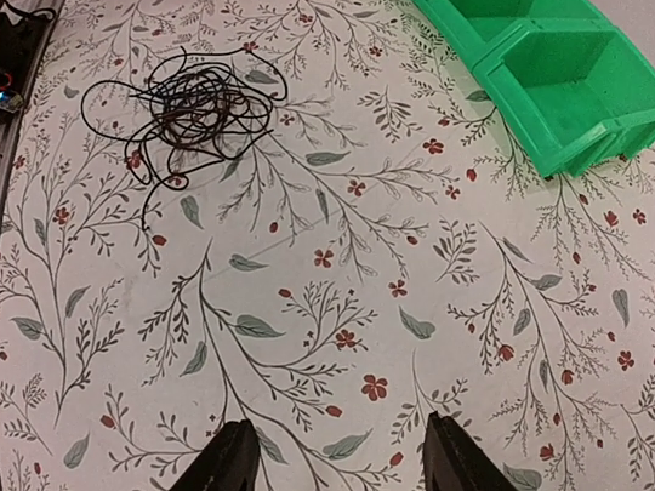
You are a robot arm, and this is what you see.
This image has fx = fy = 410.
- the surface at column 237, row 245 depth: 28.4cm.
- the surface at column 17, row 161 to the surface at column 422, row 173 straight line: 36.9cm.
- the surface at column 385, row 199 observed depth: 30.5cm.
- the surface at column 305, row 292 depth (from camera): 27.2cm.
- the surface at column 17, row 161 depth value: 30.9cm.
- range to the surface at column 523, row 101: 30.2cm.
